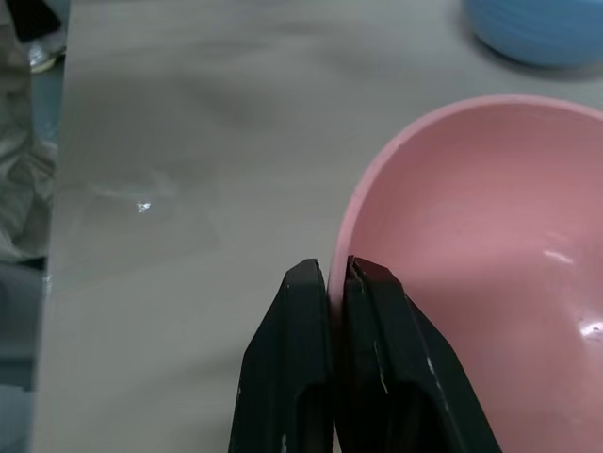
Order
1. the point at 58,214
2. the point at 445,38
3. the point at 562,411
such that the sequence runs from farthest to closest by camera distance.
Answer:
the point at 445,38
the point at 58,214
the point at 562,411

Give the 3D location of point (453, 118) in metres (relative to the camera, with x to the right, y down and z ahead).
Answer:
(0.040, -0.028, 0.094)

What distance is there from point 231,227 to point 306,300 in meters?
0.117

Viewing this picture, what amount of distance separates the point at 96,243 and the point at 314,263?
0.138 meters

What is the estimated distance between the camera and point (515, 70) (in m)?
0.260

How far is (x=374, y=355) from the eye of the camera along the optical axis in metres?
0.063

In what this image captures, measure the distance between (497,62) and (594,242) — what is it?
185mm

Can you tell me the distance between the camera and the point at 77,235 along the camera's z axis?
0.180 m

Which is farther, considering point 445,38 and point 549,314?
point 445,38

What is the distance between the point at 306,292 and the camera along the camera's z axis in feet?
0.235

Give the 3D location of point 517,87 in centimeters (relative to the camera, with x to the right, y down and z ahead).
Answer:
(15.2, -9.5, 25.0)

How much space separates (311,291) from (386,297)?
14 millimetres

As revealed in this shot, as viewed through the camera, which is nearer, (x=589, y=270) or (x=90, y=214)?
(x=589, y=270)

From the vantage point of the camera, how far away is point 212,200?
19.2 centimetres

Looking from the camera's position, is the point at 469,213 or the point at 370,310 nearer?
the point at 370,310

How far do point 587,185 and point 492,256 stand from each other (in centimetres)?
3.9

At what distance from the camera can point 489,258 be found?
0.134m

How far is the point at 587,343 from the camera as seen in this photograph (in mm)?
129

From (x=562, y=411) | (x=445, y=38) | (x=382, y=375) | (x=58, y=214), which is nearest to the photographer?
(x=382, y=375)

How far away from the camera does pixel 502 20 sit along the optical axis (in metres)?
0.228

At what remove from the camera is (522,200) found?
0.131 meters

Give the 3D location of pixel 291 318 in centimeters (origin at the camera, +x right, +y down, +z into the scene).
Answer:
(-0.1, 1.6, 6.7)

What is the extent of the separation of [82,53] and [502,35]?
280 mm
